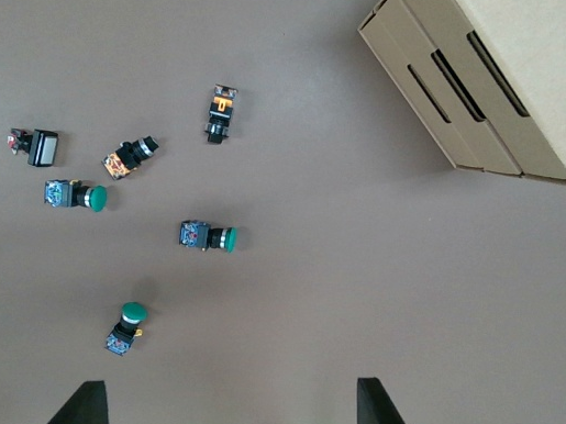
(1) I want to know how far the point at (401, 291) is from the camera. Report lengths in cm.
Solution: The depth is 66.0 cm.
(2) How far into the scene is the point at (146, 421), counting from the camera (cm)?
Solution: The point at (146, 421) sits about 67.9 cm away.
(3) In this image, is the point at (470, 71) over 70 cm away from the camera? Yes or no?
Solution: No.
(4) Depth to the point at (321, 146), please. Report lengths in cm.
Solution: It's about 61.7 cm away.
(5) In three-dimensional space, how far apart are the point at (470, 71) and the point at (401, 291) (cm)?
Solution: My estimate is 35.7 cm.
